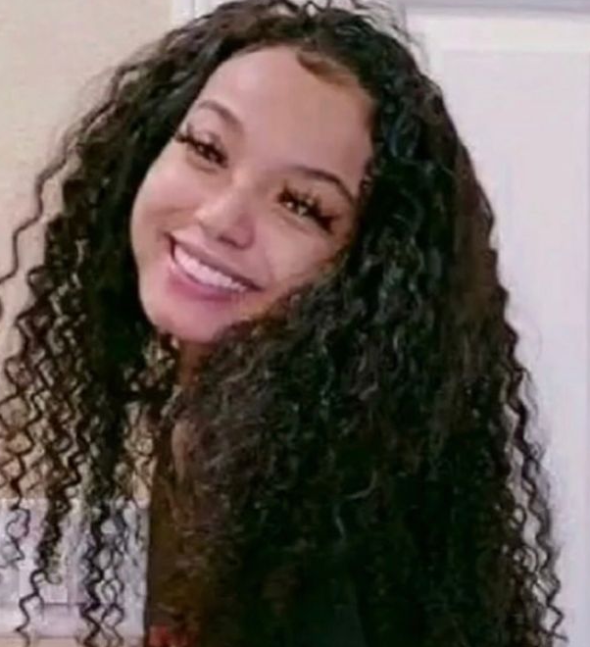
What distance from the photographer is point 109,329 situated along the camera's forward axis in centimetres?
86

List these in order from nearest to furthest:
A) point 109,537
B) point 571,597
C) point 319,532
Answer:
point 319,532
point 109,537
point 571,597

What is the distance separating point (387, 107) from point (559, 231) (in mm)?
369

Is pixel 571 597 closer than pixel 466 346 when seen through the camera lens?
No

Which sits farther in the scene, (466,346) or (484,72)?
(484,72)

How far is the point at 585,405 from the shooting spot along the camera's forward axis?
3.66 feet

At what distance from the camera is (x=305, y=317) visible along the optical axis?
73cm

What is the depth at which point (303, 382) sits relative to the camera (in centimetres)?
72

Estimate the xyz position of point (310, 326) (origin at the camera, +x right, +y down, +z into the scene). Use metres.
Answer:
(0.01, 0.00, 0.72)

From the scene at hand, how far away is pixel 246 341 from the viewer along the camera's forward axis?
720 millimetres

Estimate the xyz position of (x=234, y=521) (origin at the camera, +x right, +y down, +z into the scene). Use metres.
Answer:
(-0.03, 0.08, 0.67)

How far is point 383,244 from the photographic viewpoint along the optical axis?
2.45 ft

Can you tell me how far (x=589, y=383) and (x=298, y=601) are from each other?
58cm

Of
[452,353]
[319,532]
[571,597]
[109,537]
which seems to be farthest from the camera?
[571,597]

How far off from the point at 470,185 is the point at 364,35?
10cm

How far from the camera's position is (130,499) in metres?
0.87

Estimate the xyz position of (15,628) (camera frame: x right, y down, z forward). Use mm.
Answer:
(-180, 196, 1005)

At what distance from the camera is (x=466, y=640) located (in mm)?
630

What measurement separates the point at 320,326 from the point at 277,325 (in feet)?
0.07

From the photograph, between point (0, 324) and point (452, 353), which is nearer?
point (452, 353)

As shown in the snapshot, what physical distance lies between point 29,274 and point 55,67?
0.21m

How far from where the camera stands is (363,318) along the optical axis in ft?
2.44

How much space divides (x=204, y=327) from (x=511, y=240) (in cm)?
42
